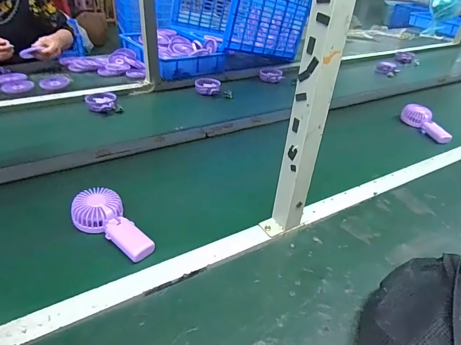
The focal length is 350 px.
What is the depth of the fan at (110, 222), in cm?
60.4
